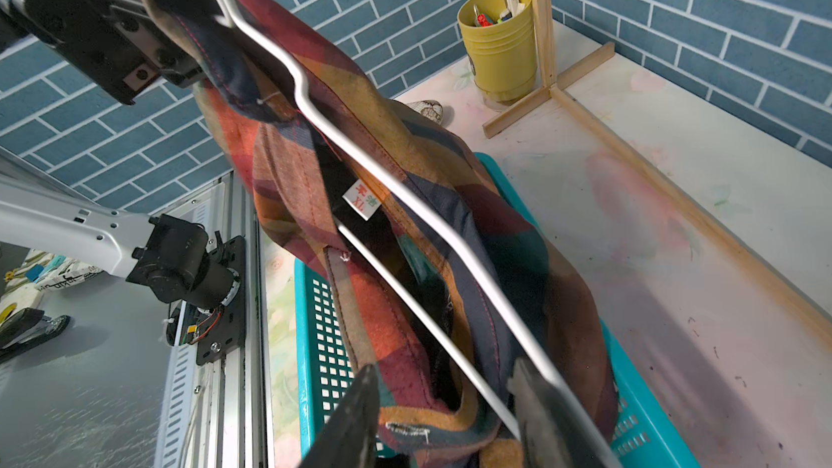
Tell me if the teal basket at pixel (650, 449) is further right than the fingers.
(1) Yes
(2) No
(1)

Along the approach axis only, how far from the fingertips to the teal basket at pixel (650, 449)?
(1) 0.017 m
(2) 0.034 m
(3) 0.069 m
(3)

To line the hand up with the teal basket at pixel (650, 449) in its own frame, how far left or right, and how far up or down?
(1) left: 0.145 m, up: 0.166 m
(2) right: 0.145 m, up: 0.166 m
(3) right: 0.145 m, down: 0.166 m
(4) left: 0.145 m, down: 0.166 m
(3)

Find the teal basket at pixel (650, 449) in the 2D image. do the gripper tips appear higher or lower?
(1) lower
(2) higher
(2)

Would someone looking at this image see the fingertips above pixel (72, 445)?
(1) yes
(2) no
(1)

